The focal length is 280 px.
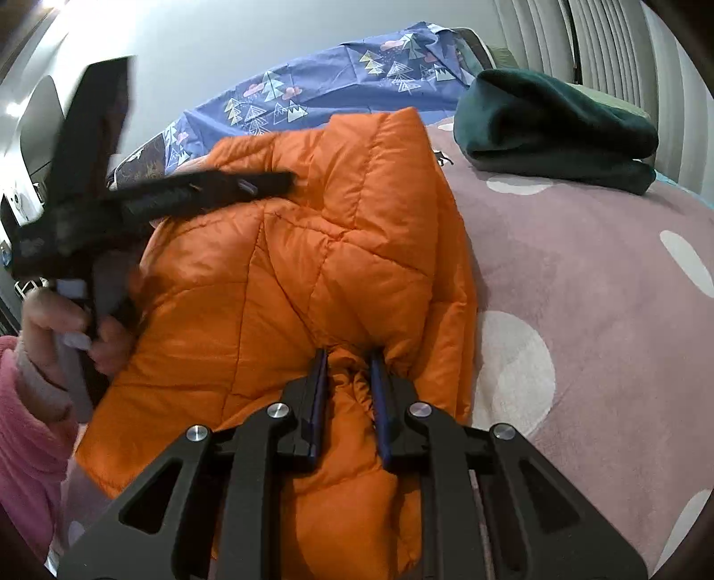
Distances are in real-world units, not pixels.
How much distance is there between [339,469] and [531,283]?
0.151 m

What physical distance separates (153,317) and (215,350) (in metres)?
0.037

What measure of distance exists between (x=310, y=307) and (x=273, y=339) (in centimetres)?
2.1

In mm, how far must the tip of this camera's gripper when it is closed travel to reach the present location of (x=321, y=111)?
1050

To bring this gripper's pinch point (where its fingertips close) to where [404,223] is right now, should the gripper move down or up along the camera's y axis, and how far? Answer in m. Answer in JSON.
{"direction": "up", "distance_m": 0.063}

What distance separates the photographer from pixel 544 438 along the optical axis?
0.088 metres

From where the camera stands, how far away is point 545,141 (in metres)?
0.188

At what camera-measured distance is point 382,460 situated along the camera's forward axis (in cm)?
6.9

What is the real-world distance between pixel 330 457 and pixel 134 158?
167.5cm

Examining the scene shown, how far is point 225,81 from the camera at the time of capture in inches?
35.32

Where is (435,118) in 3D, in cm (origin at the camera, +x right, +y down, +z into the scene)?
(30.0, -62.8, 82.0)

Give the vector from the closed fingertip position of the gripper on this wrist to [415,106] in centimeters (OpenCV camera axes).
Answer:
(23.0, -71.9, 70.3)

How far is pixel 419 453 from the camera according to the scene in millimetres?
65

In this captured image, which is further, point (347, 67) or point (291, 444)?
point (347, 67)

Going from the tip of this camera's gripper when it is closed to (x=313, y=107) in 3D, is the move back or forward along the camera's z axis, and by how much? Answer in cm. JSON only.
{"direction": "forward", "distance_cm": 74.9}

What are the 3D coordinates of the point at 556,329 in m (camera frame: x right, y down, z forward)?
(0.113, 0.022, 0.120)

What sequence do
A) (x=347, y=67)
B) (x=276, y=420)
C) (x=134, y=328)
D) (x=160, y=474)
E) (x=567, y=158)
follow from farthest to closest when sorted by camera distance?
(x=347, y=67), (x=567, y=158), (x=134, y=328), (x=276, y=420), (x=160, y=474)

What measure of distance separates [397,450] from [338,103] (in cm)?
110.0

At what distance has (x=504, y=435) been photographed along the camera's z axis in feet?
0.211

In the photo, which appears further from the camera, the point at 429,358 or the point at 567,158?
the point at 567,158

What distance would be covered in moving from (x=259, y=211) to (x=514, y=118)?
0.243 m

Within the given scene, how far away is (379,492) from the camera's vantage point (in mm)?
62

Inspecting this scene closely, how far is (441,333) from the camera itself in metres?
0.110

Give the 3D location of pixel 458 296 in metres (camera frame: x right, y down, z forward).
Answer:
(0.048, 0.002, 0.118)

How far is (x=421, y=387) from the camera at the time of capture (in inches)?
3.92

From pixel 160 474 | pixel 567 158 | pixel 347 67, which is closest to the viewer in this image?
pixel 160 474

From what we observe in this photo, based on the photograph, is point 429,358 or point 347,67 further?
point 347,67
